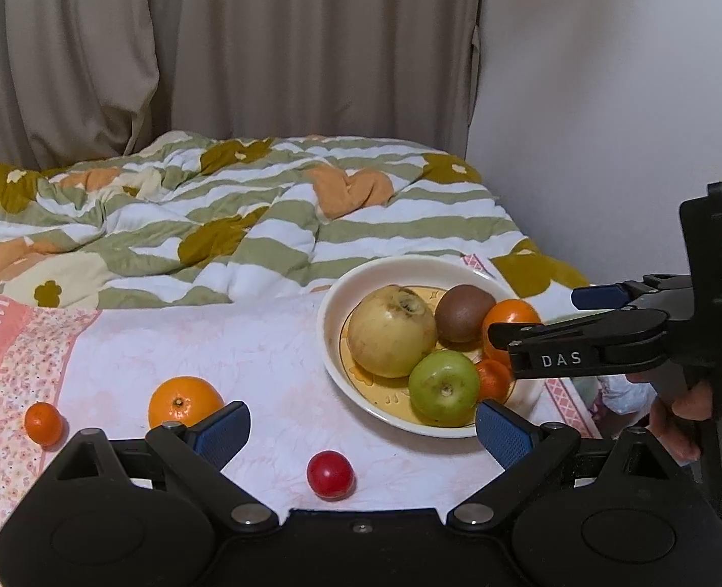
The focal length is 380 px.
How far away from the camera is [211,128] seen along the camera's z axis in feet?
4.021

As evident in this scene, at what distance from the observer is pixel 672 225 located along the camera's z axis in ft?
1.813

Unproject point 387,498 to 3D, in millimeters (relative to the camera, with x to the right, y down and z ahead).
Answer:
(18, 140, 232)

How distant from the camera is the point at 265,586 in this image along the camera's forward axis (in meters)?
0.041

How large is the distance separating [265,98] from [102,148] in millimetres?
621

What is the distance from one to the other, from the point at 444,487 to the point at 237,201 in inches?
30.73

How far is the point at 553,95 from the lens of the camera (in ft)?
2.682

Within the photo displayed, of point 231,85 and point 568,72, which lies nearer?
point 568,72

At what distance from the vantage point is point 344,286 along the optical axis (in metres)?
0.344

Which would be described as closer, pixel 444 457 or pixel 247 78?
pixel 444 457

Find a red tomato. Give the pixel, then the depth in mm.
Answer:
(330,474), 222 mm

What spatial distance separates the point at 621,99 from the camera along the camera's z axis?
0.609 meters

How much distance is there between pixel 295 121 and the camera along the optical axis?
1291 millimetres

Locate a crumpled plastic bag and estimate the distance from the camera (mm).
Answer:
[621, 397], 636 mm

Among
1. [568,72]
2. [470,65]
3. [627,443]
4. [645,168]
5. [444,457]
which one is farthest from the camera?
[470,65]

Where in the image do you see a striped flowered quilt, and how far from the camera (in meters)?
[242, 220], 0.793 meters

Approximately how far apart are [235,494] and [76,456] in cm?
5.0

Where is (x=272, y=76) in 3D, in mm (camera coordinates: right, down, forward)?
(-310, -772, 1152)

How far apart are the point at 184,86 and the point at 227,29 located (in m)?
0.250

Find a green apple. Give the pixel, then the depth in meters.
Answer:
(441, 389), 0.249 meters

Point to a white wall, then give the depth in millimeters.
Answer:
(616,119), 638 millimeters

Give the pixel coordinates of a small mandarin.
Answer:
[43, 423]

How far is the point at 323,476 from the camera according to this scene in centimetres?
22.1
